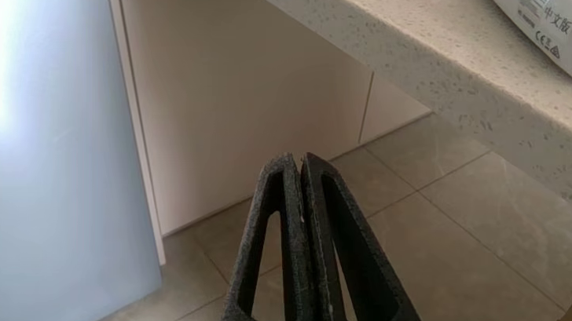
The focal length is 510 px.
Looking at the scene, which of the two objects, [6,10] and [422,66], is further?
[6,10]

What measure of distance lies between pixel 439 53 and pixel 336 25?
0.094 m

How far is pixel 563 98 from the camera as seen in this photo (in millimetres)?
298

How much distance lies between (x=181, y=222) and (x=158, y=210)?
0.285 ft

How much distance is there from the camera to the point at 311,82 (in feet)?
3.656

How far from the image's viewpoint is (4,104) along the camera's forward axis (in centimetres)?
65.2

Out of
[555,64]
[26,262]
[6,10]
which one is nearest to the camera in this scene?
[555,64]

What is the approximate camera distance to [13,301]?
33.21 inches

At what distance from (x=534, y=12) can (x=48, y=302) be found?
35.21 inches

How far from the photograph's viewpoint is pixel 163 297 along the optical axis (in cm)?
108.4

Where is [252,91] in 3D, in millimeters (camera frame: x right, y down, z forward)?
(-68, -137, 1016)

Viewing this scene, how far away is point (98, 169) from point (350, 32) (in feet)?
1.827

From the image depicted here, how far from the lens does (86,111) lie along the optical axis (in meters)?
0.734

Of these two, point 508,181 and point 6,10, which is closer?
point 6,10

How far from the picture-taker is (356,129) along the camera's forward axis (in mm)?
1322

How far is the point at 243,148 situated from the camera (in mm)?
1100

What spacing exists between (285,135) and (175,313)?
0.460 metres

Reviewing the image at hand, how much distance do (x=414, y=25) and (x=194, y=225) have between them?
37.72 inches

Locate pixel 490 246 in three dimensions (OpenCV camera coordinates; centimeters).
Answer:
(48.3, 20.6, 122.6)

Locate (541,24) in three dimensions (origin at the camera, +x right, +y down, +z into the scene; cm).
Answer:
(15.3, -8.1, 31.7)

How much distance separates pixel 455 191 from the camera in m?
1.356

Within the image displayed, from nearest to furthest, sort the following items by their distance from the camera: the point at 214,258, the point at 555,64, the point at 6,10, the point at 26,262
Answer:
the point at 555,64 → the point at 6,10 → the point at 26,262 → the point at 214,258

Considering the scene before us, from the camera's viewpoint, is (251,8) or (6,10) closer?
(6,10)
